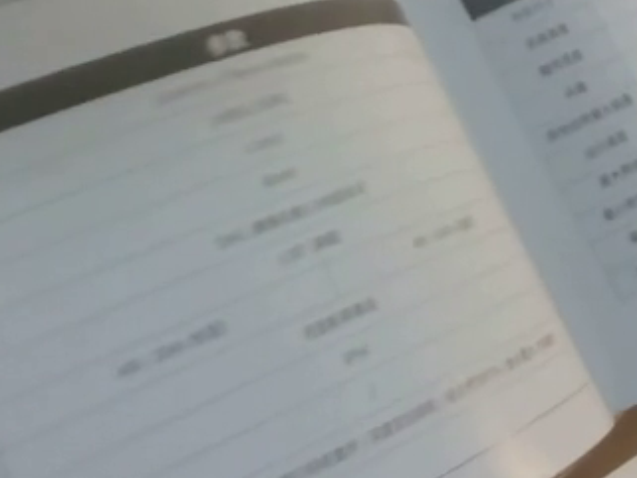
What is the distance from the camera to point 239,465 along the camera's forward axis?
0.256 metres

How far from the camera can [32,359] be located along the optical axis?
0.249 m

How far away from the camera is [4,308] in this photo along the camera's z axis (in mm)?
250

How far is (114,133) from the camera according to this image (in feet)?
0.884

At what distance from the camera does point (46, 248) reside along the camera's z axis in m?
0.257

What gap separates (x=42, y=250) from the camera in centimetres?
25.7

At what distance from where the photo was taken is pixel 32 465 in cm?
24.2

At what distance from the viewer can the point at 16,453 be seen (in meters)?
0.242
